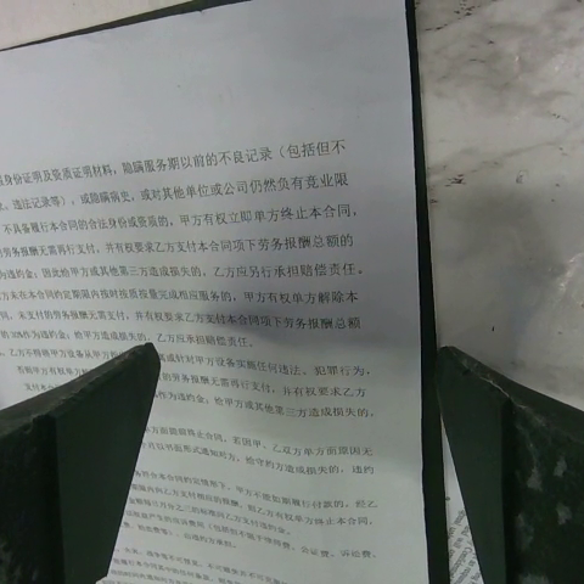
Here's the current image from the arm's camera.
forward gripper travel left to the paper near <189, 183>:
4.2 cm
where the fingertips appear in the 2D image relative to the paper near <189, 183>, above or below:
below
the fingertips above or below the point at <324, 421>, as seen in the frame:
above
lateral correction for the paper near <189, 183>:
left
